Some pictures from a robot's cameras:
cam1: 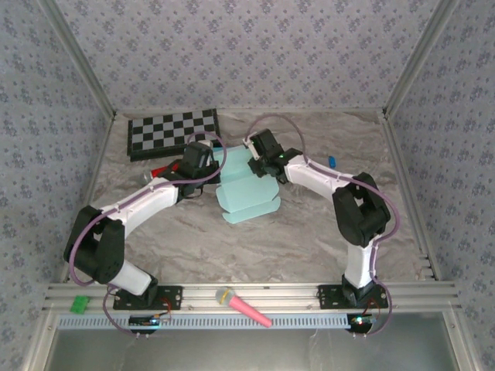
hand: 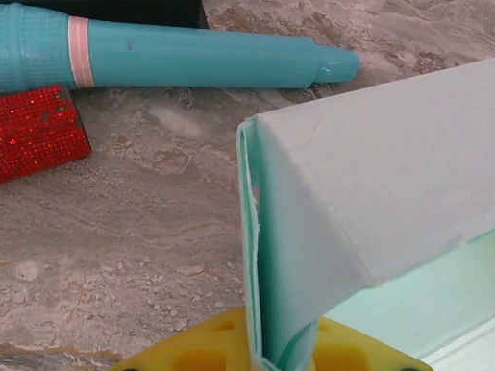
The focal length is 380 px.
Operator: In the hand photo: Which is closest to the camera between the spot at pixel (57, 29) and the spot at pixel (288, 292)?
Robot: The spot at pixel (288, 292).
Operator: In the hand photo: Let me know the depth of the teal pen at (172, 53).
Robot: 0.21 metres.
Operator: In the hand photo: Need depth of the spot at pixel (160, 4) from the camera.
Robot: 0.22 metres.
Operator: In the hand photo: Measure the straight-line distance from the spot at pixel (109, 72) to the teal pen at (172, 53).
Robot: 0.03 metres.
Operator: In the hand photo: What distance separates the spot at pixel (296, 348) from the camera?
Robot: 0.06 metres.
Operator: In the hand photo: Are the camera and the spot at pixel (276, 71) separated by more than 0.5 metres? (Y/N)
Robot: N.
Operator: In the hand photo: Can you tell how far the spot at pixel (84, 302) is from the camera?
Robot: 0.20 metres.
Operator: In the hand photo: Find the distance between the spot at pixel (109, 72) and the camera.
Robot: 0.20 metres.
